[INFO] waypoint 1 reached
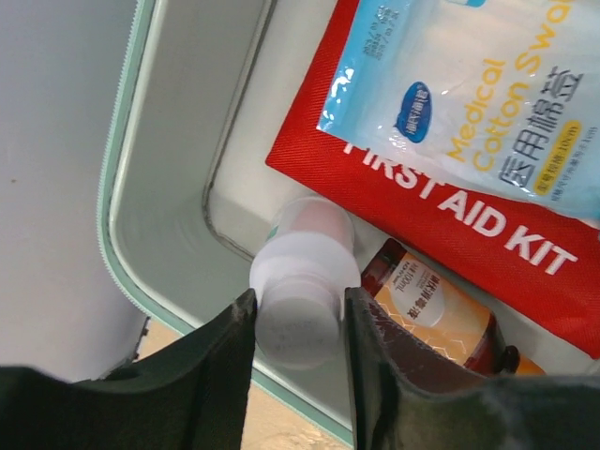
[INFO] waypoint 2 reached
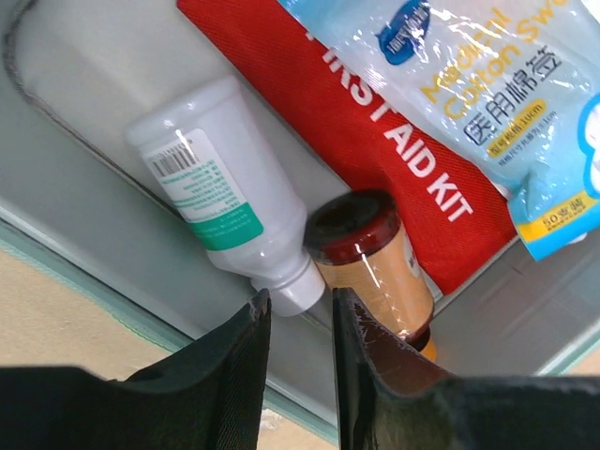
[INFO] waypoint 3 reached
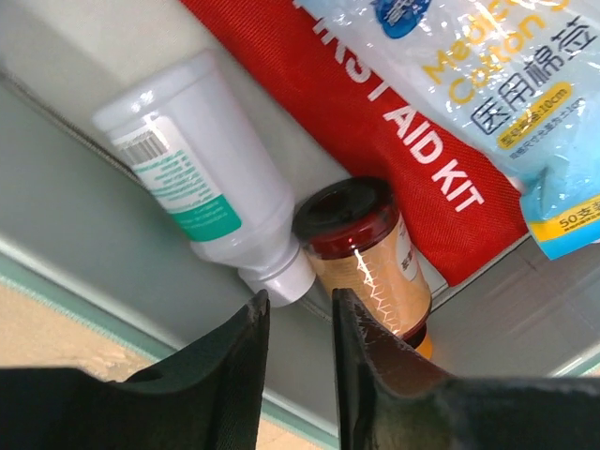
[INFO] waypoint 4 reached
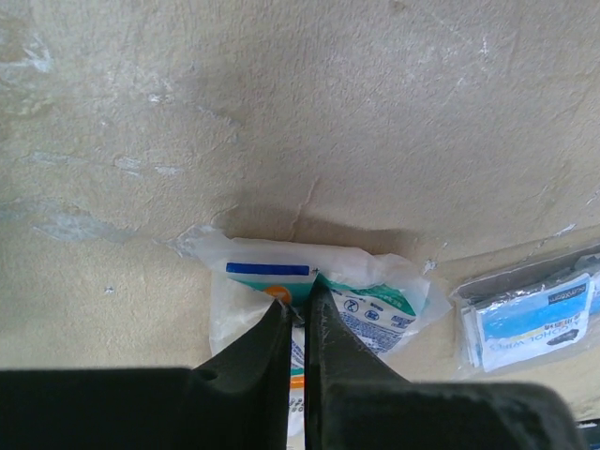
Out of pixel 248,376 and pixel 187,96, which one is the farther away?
Pixel 187,96
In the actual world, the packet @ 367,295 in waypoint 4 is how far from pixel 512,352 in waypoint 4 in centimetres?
9.1 cm
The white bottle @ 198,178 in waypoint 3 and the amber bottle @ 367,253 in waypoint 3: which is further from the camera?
The amber bottle
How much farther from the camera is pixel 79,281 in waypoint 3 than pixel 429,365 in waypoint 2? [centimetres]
3.3 cm
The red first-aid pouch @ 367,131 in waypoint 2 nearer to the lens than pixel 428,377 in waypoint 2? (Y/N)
N
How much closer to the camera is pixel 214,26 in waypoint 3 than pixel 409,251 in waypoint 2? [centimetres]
3.4 cm
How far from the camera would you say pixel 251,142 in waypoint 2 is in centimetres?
15.1 cm
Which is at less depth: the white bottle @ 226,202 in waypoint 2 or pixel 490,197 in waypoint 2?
The white bottle @ 226,202 in waypoint 2
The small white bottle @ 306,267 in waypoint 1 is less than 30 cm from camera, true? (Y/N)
Y
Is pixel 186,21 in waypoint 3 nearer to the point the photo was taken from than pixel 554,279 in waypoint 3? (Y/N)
Y
